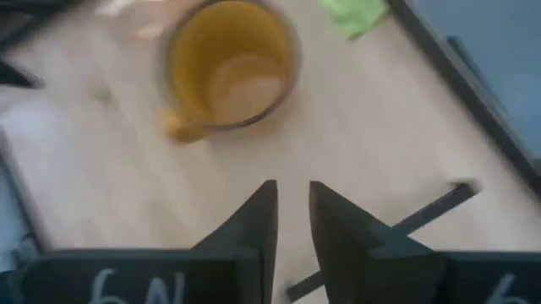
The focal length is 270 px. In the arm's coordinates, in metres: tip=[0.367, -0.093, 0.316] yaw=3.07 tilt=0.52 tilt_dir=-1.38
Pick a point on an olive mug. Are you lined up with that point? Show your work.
Olive mug: at (231, 72)
Where the gripper would land: (307, 194)
Error right in the image ≈ -0.078 m
Error up in the image ≈ 0.134 m
Image right, in the arm's axes = (cos(yaw), sin(yaw)) = (cos(3.07), sin(3.07)) = (-0.997, 0.072)
Image up, in the arm's axes = (-sin(yaw), cos(yaw)) = (-0.072, -0.997)
Move = error right × image right + error up × image up = -0.078 × (-0.997, 0.072) + 0.134 × (-0.072, -0.997) = (0.068, -0.139) m
Target = tip + move = (0.367, -0.093) + (0.068, -0.139) = (0.435, -0.232) m
Distance to move = √(0.068² + (-0.139)²) = 0.155 m
Lined up (within 0.02 m)? 0.155 ≥ 0.02, so no
